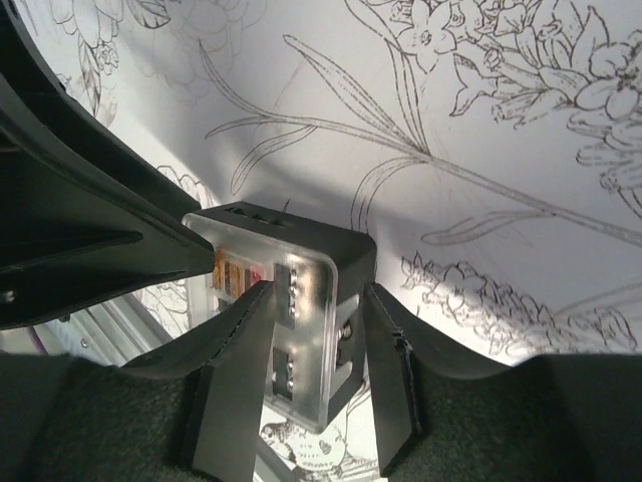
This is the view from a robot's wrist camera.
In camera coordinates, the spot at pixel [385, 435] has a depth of 0.099 m.
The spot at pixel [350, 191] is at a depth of 0.171 m.
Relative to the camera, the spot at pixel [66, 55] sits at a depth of 0.272 m.
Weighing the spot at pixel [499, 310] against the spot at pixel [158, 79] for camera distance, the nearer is the spot at pixel [499, 310].
